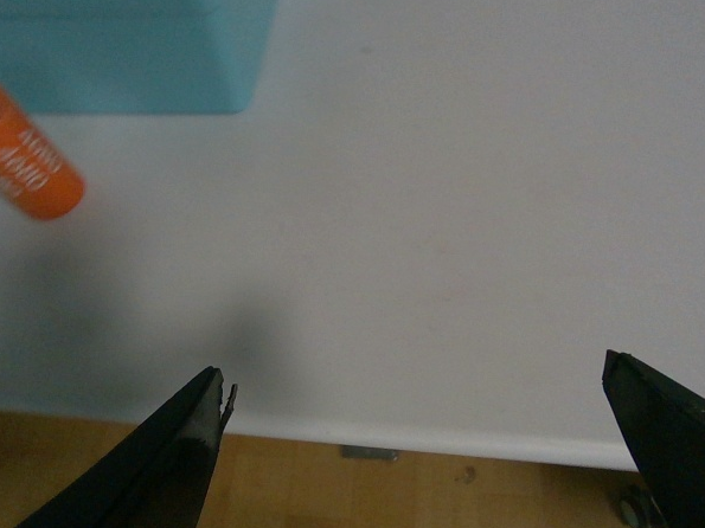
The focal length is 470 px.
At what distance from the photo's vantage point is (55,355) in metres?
0.283

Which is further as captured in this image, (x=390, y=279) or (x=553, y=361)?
(x=390, y=279)

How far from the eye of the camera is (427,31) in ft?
1.341

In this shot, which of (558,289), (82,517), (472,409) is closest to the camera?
(82,517)

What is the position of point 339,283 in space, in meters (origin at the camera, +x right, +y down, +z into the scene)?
(-0.008, 0.012, 0.297)

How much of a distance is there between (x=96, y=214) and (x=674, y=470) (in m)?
0.350

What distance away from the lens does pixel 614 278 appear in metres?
0.289

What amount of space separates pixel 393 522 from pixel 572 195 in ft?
2.574

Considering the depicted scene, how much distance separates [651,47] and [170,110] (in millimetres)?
395

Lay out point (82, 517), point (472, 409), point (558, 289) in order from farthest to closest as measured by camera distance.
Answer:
point (558, 289) → point (472, 409) → point (82, 517)

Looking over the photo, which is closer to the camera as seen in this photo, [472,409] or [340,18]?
[472,409]

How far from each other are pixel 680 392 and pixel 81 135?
0.410 metres

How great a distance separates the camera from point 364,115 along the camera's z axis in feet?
1.193

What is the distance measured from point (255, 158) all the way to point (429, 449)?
0.232 m

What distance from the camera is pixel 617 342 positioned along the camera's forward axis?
27.0cm

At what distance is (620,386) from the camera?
96mm

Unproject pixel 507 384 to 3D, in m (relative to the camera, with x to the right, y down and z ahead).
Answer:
(0.087, 0.067, 0.262)

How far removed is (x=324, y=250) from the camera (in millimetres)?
308

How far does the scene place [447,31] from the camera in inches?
16.05

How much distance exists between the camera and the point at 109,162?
352mm

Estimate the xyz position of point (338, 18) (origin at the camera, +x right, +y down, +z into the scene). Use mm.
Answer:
(-13, -221, 422)

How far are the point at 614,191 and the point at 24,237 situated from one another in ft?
1.334

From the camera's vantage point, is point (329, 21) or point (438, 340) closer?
point (438, 340)
